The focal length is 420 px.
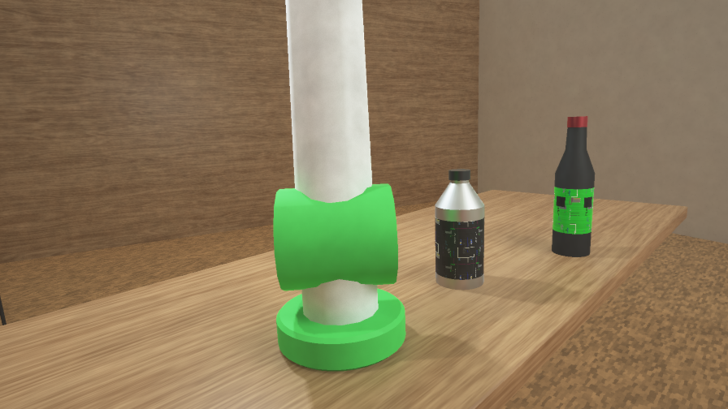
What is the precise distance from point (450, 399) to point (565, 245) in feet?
1.467

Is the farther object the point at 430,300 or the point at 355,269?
the point at 430,300

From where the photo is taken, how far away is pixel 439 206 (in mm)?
582

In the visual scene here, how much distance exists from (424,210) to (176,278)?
64.9 cm

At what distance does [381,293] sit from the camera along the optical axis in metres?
0.496

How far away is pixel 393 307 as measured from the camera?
0.455 meters

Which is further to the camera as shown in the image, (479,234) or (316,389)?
(479,234)

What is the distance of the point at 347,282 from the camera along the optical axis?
1.361 ft

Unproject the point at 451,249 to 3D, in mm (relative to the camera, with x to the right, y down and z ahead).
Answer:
(121, 62, 577)

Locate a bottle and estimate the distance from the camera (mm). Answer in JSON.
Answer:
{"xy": [459, 234], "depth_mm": 569}

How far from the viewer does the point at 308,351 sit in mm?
401

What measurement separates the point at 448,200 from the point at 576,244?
27.5 centimetres

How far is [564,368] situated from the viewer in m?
1.486

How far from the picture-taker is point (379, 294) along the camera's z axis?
491mm

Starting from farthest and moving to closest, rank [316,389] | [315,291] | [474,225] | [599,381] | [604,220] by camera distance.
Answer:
[599,381] → [604,220] → [474,225] → [315,291] → [316,389]

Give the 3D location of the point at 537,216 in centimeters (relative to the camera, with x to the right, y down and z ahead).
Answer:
(41.5, 2.8, 99.8)

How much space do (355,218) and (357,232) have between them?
0.53 inches

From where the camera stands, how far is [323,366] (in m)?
0.399
